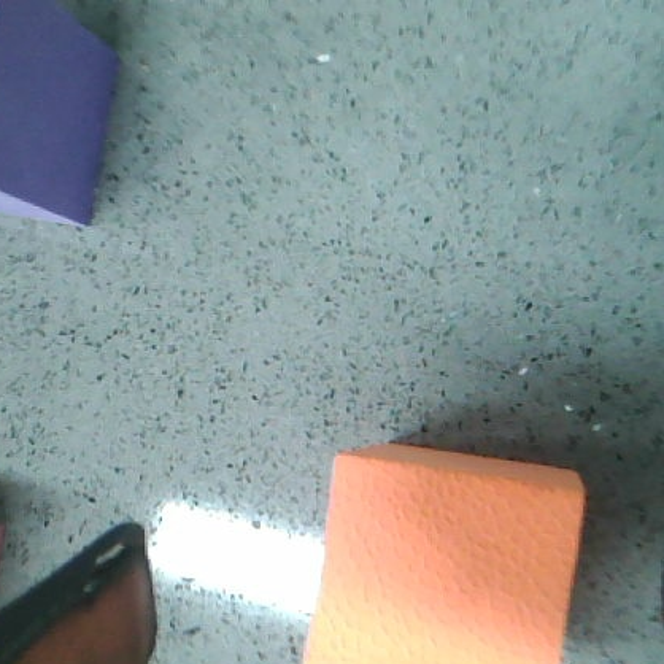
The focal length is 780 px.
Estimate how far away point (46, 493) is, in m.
0.265
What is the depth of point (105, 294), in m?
0.266
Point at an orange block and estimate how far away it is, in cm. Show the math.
Position in the image: (437, 628)
Edges: (323, 576), (566, 615)
Apparent size = sqrt((566 - 323)**2 + (615 - 576)**2) = 246 px
True size ~ 5.6 cm
Depth = focal length * true size / apparent size = 780 * 5.6 / 246 = 17.8 cm
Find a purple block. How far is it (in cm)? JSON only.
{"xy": [7, 80], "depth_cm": 21.9}
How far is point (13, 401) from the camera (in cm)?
27.0
